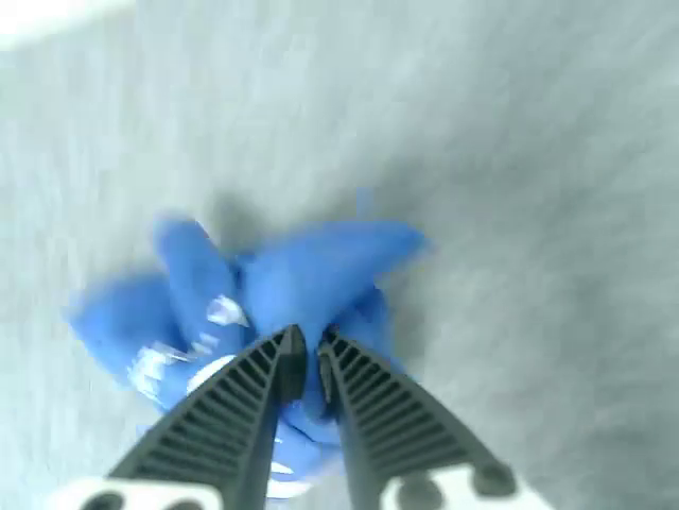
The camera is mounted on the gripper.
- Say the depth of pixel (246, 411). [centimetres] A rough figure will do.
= 10
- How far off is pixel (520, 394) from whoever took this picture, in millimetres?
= 276
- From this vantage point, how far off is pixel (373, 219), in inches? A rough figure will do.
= 12
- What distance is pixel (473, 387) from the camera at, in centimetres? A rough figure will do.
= 28
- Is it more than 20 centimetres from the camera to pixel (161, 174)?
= Yes.
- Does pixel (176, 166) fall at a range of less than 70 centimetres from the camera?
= Yes.
